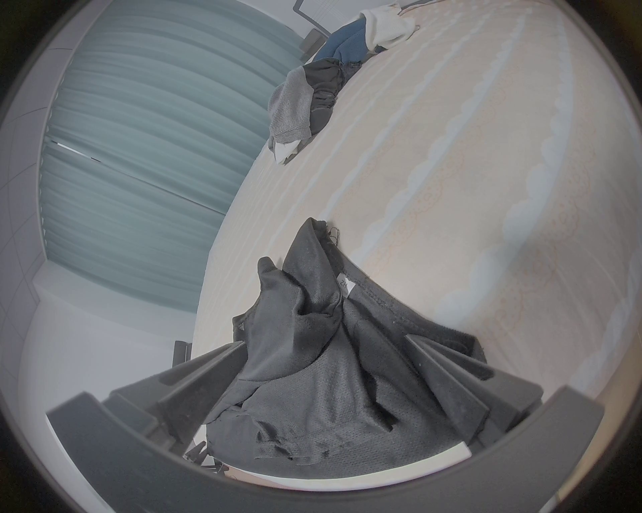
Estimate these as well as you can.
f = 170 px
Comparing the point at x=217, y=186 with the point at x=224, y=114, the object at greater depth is the point at x=217, y=186.
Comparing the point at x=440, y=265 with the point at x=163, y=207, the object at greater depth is the point at x=163, y=207.
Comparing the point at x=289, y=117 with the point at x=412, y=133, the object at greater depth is the point at x=289, y=117.
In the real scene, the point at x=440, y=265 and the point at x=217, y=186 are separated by 179.9 cm, point to point.
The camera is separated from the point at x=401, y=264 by 10.7 cm.
